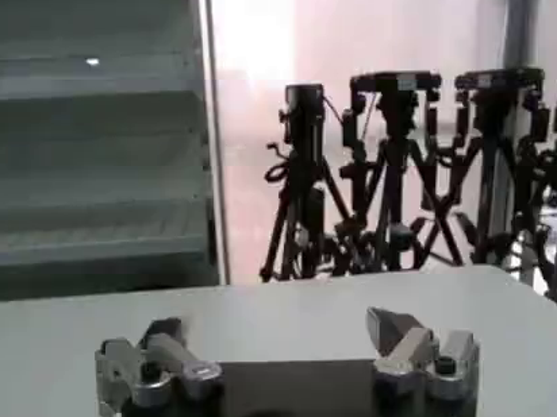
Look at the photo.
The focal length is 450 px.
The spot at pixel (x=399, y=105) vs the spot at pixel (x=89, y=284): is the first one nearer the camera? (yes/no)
Yes

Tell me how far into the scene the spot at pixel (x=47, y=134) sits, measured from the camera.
Approximately 1.3 m

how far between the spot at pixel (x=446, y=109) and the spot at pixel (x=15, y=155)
Approximately 1.3 m

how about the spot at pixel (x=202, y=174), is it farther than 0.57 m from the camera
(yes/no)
Yes

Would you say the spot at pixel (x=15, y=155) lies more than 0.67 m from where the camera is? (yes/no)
Yes

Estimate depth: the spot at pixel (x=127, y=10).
Approximately 1.3 m

